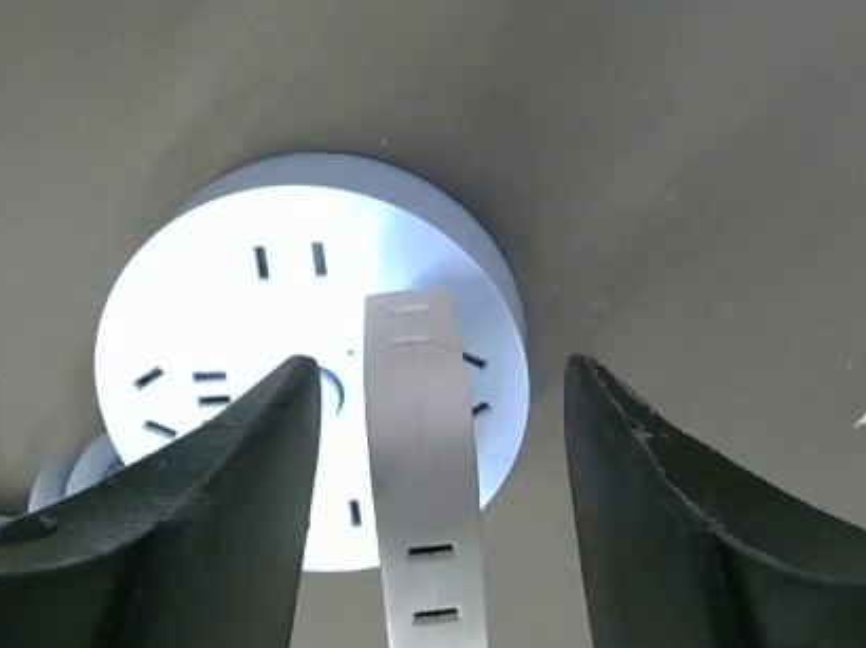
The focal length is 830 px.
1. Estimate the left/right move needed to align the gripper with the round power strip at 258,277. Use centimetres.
To line the gripper up with the round power strip at 258,277, it needs to move 4.0 cm left.
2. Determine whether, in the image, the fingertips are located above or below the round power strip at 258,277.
The fingertips appear below the round power strip at 258,277 in the image.
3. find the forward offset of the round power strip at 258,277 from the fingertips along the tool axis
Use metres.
Looking down the gripper's axis, the fingertips are behind the round power strip at 258,277 by 0.032 m.
